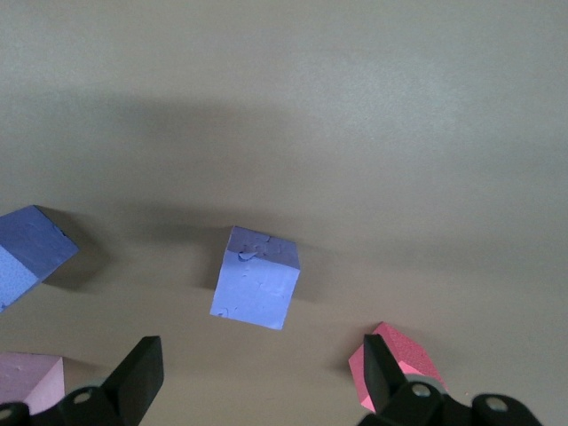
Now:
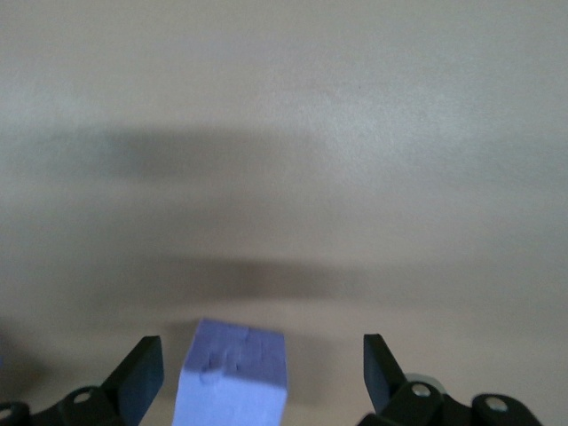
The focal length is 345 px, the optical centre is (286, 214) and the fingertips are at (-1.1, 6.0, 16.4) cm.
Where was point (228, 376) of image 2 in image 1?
[258, 257]
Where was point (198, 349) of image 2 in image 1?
[234, 241]
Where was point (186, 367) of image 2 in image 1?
[229, 249]
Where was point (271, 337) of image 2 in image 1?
[286, 243]
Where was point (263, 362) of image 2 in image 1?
[281, 254]
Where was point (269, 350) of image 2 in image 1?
[285, 249]
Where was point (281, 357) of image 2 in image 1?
[294, 254]
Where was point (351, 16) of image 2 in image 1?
out of view
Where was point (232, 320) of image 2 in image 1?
[257, 230]
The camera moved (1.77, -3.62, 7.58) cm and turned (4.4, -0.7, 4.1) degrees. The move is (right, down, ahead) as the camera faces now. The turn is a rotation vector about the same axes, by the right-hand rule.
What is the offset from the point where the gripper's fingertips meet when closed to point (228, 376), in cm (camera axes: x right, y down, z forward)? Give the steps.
Match in image 1: (258, 257)
Lens distortion: small
Corrected for the turn = (258, 257) rotated by (-4.4, 0.7, -4.1) degrees = (266, 286)
Shift in y = 286 - 376 = -90 px
Pixels from centre = 286 - 214 = 72 px
Depth = (focal length * move down - pixels from centre * move ahead) / shift = (345 * (-3.62) - 72 * 7.58) / (-90) = (-1248.9 - 545.76) / (-90) = -1794.66 / (-90) = 19.9 cm
Right of the camera = (x - centre x) * depth / focal length = (228 - 286) * 19.9 / 345 = -3.3 cm
Down from the camera = (y - centre y) * depth / focal length = (376 - 214) * 19.9 / 345 = 9.3 cm
From the fingertips = (right, down, depth) - fingertips = (-3.3, 9.3, 19.9) - (-1.1, 6.0, 16.4) = (-2.2, 3.3, 3.5) cm
Would closing now pinch that exact spot? no
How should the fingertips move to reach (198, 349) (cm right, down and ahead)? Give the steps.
Match in image 1: (234, 241)
Lens distortion: small
Corrected for the turn = (234, 241) rotated by (-4.4, 0.7, -4.1) degrees = (241, 271)
Shift in y = 271 - 349 = -78 px
Pixels from centre = 271 - 214 = 57 px
Depth = (focal length * move down - pixels from centre * move ahead) / shift = (345 * (-3.62) - 57 * 7.58) / (-78) = (-1248.9 - 432.06) / (-78) = -1680.96 / (-78) = 21.6 cm
Right of the camera = (x - centre x) * depth / focal length = (198 - 286) * 21.6 / 345 = -5.5 cm
Down from the camera = (y - centre y) * depth / focal length = (349 - 214) * 21.6 / 345 = 8.5 cm
From the fingertips = (right, down, depth) - fingertips = (-5.5, 8.5, 21.6) - (-1.1, 6.0, 16.4) = (-4.4, 2.5, 5.2) cm
Would closing now pinch that exact spot? no
